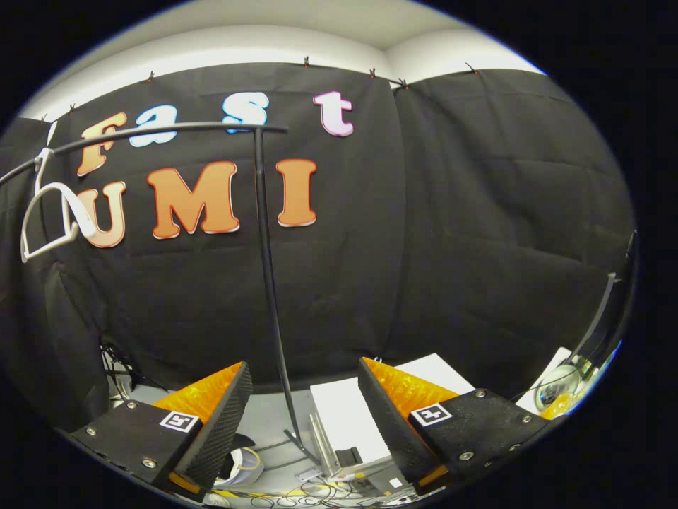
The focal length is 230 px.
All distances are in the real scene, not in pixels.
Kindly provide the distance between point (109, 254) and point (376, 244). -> 1357 mm
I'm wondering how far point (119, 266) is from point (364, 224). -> 1238 mm
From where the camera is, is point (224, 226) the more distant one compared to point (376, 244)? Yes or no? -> no
